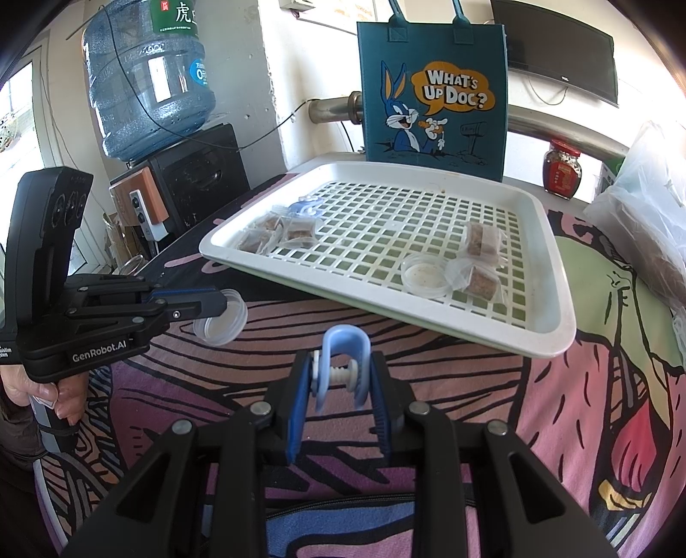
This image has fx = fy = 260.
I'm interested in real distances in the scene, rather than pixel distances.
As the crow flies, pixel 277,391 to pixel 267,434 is 20 mm.
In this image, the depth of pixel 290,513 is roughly 94 mm.
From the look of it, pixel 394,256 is 218 mm from the camera.
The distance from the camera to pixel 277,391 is 88 mm.
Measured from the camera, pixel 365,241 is 240 mm away.
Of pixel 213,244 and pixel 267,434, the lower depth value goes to pixel 267,434.
